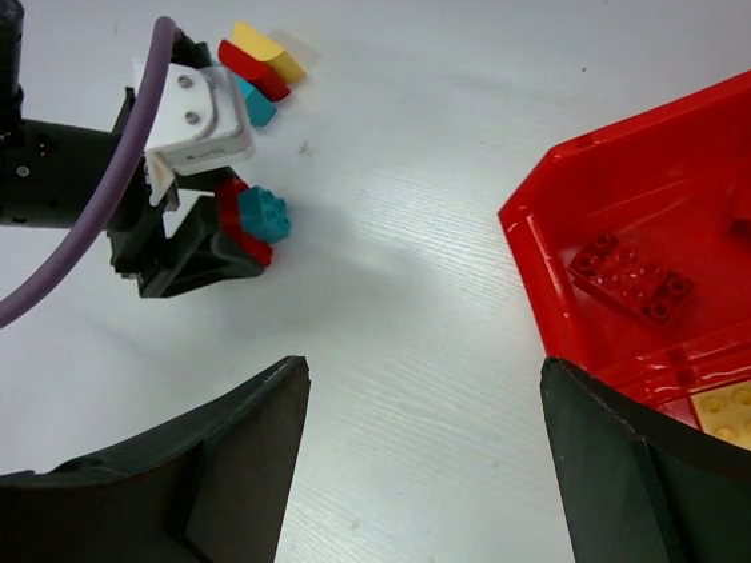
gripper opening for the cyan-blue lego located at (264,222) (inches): 1.3
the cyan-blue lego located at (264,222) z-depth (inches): 14.6
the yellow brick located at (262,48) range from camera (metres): 0.411
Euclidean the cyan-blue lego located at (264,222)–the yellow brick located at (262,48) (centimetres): 14.8
